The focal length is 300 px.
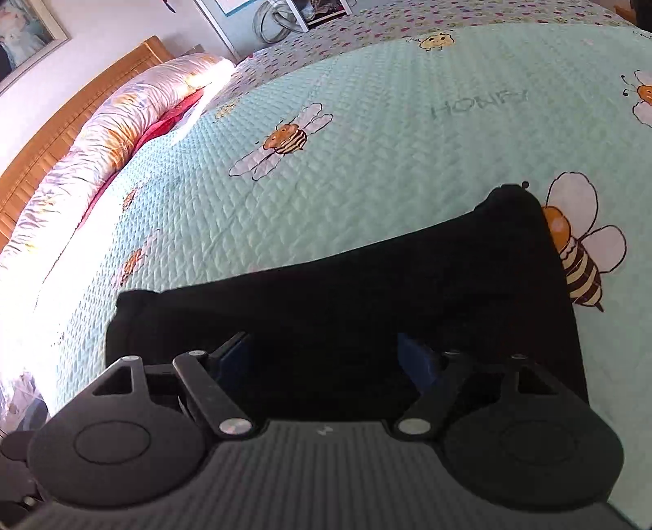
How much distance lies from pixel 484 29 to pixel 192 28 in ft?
7.824

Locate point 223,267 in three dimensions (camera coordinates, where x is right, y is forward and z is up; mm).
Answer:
(-103, 287, -1)

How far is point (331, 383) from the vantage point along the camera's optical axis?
13.3 centimetres

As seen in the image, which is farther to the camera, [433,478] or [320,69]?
[320,69]

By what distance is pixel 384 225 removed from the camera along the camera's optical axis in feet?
0.732

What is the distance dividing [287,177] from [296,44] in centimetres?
108.3

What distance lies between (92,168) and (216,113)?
1.906ft

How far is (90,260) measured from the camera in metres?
0.589

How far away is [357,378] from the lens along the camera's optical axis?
5.16 inches

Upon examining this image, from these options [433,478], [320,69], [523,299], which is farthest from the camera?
[320,69]

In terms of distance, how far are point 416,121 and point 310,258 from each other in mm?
192

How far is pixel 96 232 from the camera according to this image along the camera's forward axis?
0.710 m

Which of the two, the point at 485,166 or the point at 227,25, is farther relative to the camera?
the point at 227,25

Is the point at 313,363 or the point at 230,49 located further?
the point at 230,49

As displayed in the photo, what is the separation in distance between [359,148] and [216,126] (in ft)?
1.701

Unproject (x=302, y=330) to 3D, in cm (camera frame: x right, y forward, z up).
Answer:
(-1.3, 14.8, -3.2)

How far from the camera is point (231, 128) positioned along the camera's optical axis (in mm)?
578

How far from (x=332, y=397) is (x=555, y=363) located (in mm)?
105

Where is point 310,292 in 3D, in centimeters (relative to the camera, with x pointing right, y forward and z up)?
(-1.0, 16.0, -1.4)

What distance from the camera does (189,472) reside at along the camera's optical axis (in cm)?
4.2

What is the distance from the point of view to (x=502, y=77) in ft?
0.920

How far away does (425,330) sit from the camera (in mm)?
134

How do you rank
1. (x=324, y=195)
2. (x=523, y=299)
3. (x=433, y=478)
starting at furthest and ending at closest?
(x=324, y=195), (x=523, y=299), (x=433, y=478)
